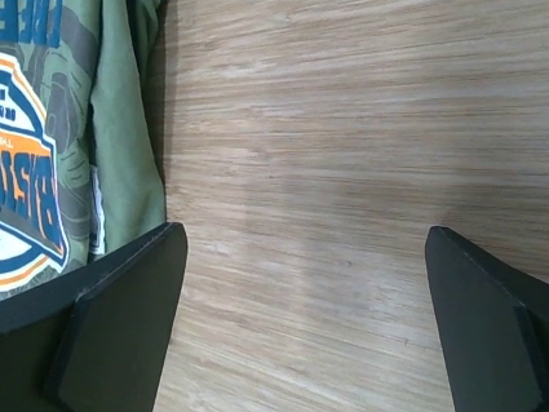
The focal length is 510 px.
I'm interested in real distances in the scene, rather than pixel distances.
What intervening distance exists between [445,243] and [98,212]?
15.8 centimetres

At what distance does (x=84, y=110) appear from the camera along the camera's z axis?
21.0 centimetres

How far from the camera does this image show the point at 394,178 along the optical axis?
158 millimetres

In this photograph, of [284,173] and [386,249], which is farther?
[284,173]

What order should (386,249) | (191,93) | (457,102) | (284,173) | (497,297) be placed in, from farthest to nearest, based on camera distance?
1. (191,93)
2. (284,173)
3. (386,249)
4. (457,102)
5. (497,297)

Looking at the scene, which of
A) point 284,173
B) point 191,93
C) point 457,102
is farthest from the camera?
point 191,93

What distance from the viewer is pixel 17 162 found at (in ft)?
0.862

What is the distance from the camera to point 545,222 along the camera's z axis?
0.130 metres

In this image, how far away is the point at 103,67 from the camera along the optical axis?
8.06 inches

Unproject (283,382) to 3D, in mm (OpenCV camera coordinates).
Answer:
(4, 68, 198)

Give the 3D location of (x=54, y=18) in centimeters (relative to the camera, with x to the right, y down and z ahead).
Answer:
(-9.3, -8.0, 21.6)

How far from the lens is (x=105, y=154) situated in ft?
0.707

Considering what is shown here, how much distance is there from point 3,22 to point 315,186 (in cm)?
19.1

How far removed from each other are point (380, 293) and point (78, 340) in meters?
0.104

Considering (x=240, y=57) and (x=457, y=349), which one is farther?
(x=240, y=57)

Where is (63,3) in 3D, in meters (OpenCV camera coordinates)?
(-0.086, -0.083, 0.209)

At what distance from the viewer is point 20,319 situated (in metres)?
0.081

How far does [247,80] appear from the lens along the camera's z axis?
0.196m

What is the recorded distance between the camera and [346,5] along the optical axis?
163mm

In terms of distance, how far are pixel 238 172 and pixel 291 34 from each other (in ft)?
0.190

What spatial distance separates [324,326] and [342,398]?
26 millimetres

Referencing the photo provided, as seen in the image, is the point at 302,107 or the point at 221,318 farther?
the point at 221,318

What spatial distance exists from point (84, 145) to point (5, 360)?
0.540ft
